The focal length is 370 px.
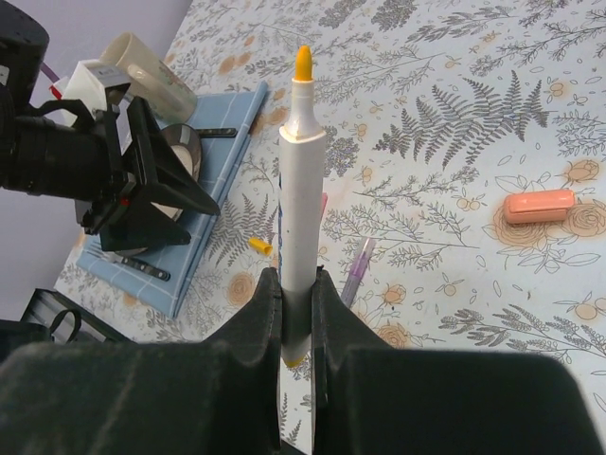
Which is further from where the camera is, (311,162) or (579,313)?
(579,313)

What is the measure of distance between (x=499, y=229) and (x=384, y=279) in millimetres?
102

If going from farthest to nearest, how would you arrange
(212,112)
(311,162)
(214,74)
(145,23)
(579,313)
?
(145,23), (214,74), (212,112), (579,313), (311,162)

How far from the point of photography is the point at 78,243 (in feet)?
2.297

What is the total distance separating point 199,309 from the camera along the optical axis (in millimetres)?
453

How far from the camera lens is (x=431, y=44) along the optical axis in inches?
15.93

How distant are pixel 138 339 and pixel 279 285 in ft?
1.470

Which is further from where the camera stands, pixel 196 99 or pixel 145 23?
pixel 145 23

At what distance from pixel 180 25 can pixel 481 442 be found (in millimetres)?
1003

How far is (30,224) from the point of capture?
2.245 ft

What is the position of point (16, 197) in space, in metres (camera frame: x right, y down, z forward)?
(-0.515, -0.061, 0.660)

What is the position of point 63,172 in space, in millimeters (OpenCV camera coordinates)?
(-177, -43, 273)

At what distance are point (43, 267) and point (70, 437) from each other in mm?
841

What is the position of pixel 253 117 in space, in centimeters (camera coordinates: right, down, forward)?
(-7.0, -16.0, 51.8)

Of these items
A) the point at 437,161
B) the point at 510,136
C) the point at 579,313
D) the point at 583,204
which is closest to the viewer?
the point at 579,313

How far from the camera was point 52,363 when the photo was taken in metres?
0.034

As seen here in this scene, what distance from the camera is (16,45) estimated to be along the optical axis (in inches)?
8.12

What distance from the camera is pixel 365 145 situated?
404mm

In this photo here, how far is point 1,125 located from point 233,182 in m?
0.285

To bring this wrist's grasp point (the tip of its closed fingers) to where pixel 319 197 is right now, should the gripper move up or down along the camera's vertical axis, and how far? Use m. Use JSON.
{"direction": "up", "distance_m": 0.029}

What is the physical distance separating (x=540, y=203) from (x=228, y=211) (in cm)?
35.0

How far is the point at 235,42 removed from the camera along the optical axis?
65.0 cm

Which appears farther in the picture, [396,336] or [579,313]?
[396,336]

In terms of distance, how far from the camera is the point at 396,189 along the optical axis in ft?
1.190

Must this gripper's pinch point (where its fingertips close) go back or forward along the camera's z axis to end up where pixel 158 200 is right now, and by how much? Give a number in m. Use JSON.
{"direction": "forward", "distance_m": 0.151}

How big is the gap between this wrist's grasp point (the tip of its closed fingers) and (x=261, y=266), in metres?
0.278

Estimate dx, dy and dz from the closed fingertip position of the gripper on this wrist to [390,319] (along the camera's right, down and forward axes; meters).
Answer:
(0.076, 0.057, 0.170)
